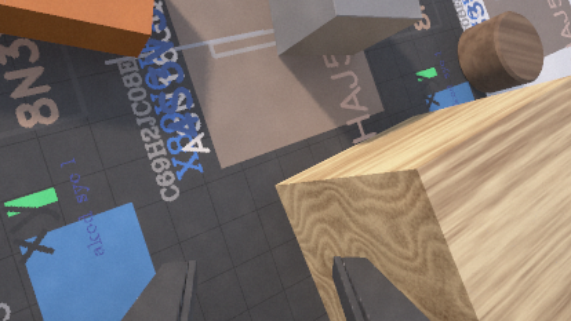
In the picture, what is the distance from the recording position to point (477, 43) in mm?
224

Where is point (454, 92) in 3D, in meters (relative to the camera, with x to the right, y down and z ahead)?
(0.088, -0.036, 0.230)

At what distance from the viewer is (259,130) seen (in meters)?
0.17

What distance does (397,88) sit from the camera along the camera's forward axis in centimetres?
21.0

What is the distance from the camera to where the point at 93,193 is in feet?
0.44

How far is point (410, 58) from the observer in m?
0.22

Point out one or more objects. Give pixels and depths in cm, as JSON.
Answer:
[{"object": "cylinder", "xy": [501, 53], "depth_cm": 21.5}, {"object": "block", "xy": [480, 222], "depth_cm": 11.6}]

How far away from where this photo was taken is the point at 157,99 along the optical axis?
14.9 centimetres

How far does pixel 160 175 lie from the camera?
0.15 metres

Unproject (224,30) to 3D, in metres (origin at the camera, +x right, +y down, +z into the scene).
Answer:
(-0.025, -0.052, 0.166)

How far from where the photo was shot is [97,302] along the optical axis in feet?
0.43
